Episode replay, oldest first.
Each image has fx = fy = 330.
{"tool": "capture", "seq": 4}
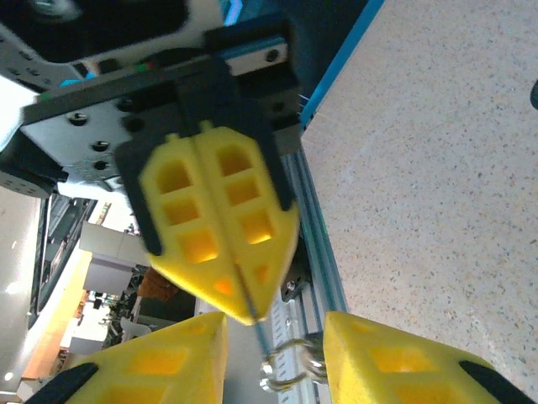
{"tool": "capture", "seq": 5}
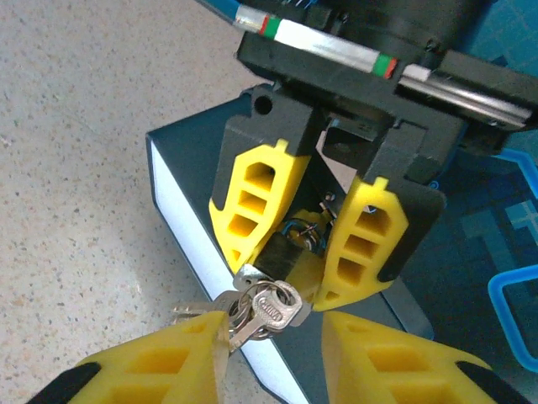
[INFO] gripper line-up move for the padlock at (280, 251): right 0.2 cm, up 0.1 cm
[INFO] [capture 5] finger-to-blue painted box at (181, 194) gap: 11.0 cm
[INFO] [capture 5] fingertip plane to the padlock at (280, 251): 3.7 cm
